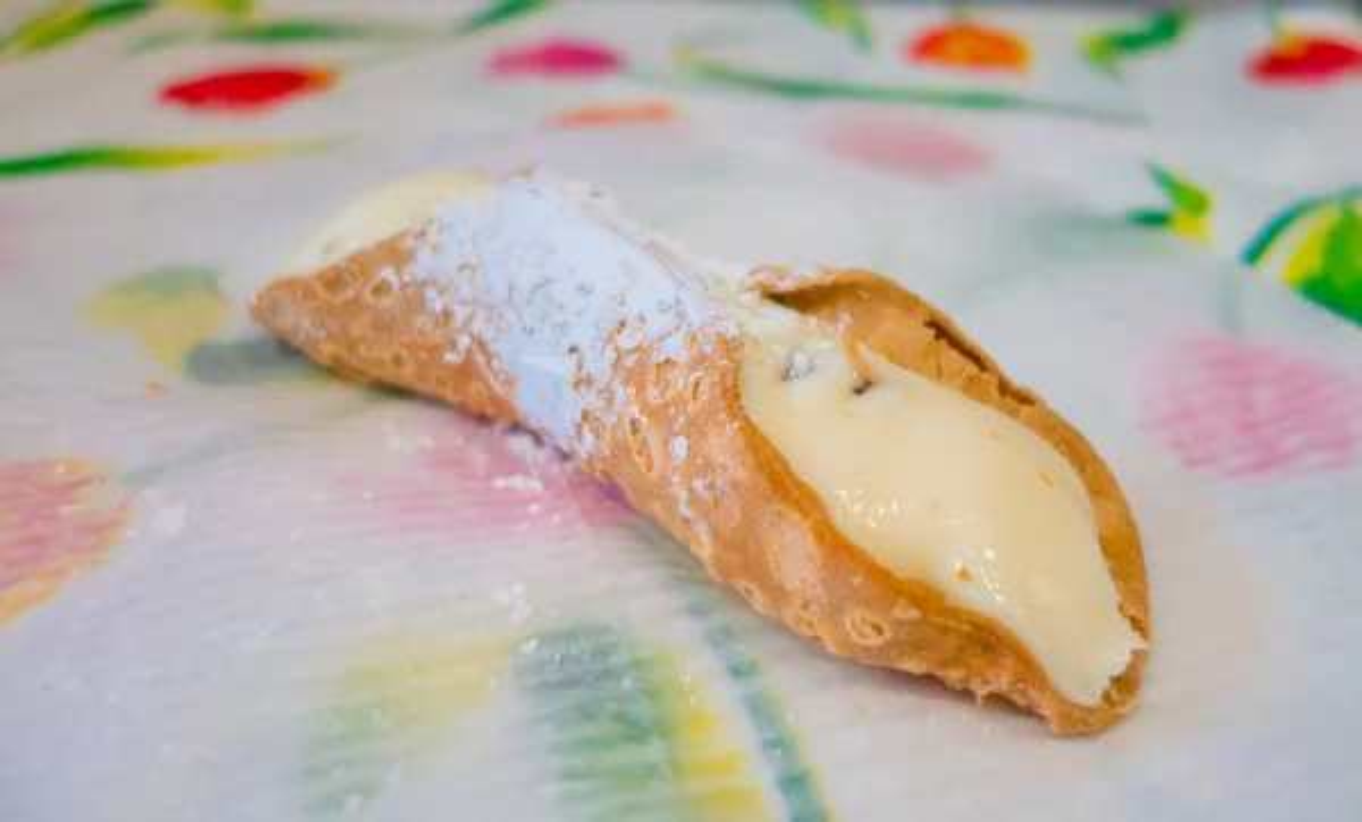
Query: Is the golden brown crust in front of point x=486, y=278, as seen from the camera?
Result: yes
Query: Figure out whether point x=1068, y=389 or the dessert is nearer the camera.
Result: dessert
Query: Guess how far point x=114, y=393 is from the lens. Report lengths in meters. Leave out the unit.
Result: 0.283
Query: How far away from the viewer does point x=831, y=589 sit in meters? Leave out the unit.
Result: 0.228
